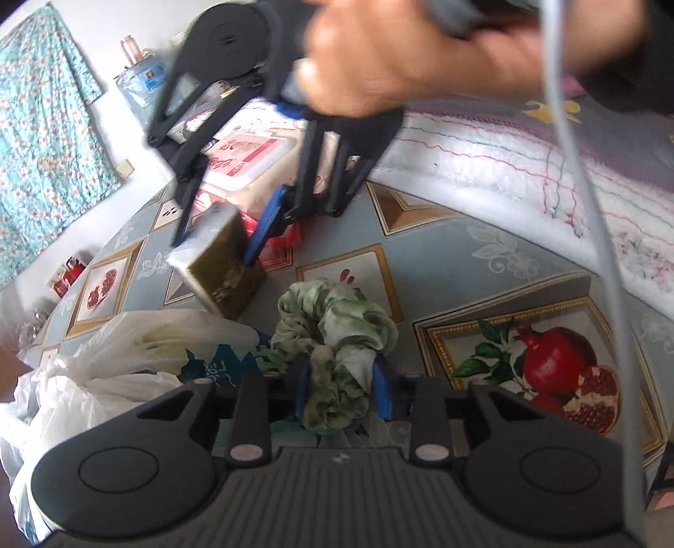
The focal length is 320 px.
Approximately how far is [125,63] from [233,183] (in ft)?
5.284

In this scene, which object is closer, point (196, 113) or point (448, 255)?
point (448, 255)

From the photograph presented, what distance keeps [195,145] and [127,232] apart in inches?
13.88

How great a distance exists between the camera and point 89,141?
1.057 metres

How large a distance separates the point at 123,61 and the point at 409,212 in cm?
173.3

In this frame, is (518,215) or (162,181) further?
(162,181)

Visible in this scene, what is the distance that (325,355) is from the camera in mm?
141

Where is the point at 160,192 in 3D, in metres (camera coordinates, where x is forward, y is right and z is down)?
(0.424, -0.285, -0.151)

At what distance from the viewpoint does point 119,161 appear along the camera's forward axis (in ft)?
4.106

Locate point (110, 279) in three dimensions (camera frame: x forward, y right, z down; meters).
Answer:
(0.328, -0.296, -0.012)

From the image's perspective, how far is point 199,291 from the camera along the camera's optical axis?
0.606 feet

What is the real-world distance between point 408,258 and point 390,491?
17.8cm

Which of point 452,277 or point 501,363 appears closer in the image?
point 501,363

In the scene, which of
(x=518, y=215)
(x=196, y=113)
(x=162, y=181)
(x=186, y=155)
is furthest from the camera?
(x=162, y=181)

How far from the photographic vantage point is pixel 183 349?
164mm

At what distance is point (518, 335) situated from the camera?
0.159 m

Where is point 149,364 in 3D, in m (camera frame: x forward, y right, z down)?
(0.141, -0.101, 0.040)

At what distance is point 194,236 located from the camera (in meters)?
0.179

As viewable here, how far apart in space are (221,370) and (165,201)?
0.348 meters

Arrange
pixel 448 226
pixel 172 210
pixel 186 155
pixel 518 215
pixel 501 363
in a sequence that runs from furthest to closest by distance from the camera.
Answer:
pixel 172 210 > pixel 448 226 > pixel 518 215 > pixel 501 363 > pixel 186 155

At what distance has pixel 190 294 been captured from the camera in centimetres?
26.1

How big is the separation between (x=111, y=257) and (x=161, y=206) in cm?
10.4

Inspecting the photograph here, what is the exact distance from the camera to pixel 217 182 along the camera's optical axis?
0.262m
